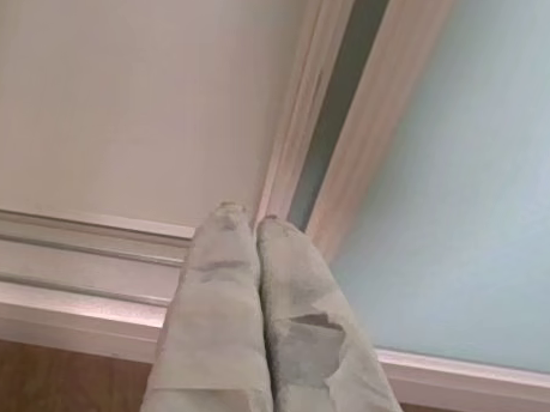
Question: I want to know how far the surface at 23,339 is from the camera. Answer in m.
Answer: Close to 0.640m.

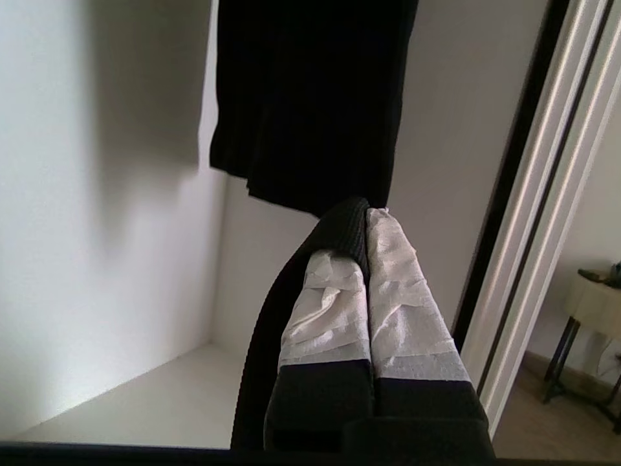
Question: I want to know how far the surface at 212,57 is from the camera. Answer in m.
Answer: Close to 0.685m.

